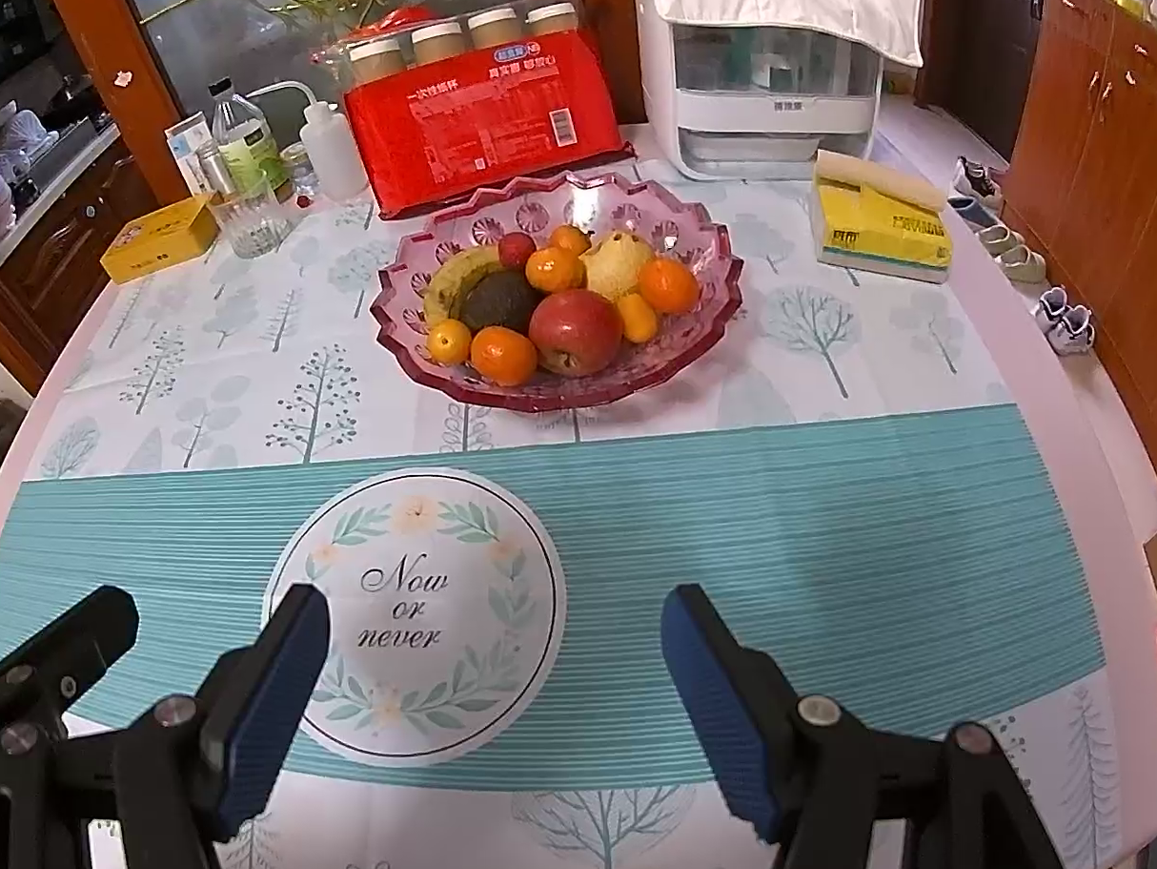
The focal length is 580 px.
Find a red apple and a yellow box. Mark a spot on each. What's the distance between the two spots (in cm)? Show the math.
Red apple: pixel (575, 326), depth ≈ 38.7 cm
Yellow box: pixel (167, 236), depth ≈ 66.3 cm
Gap in the image plane ≈ 53.4 cm
Depth gap = 66.3 − 38.7 = 27.6 cm
Total distance = √(gap in the image plane² + depth gap²) = √(53.4² + 27.6²) = 60.1 cm
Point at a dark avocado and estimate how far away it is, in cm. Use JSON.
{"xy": [505, 300], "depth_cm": 42.5}
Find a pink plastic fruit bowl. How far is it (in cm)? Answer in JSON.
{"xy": [532, 205], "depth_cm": 50.2}
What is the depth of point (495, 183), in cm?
59.8
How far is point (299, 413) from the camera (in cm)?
47.3
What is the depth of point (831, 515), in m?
0.33
